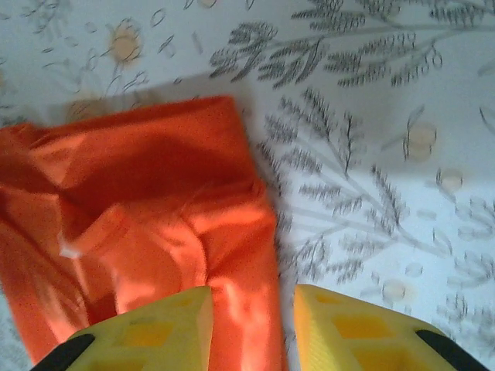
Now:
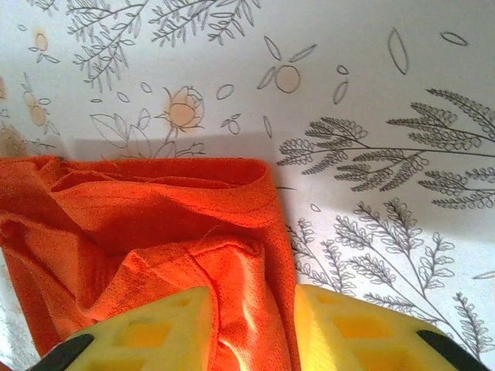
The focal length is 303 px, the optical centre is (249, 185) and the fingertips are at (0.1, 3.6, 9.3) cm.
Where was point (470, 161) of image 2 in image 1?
[361, 39]
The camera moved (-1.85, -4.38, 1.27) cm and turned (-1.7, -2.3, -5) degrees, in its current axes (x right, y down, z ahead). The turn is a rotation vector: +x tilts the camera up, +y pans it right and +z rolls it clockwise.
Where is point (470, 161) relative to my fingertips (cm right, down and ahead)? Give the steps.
Match in image 1: (361, 39)
Lens distortion: small
Corrected for the turn = (361, 39) rotated by (1.7, 2.3, 5) degrees = (390, 36)
Parallax in y = 36 - 161 = -125 px
Pixels from centre = 36 - 185 = -149 px
Depth = (focal length * move down - pixels from centre * move ahead) / parallax = (303 * (-4.38) - (-149) * 1.27) / (-125) = (-1327.14 - (-189.23)) / (-125) = -1137.91 / (-125) = 9.1 cm
Right of the camera = (x - centre x) * depth / focal length = (470 - 249) * 9.1 / 303 = 6.6 cm
Down from the camera = (y - centre y) * depth / focal length = (161 - 185) * 9.1 / 303 = -0.7 cm
Offset = (right, down, depth) - fingertips = (6.6, -0.7, 9.1) - (0.1, 3.6, 9.3) = (6.5, -4.3, -0.2) cm
Would closing now pinch that exact spot? no
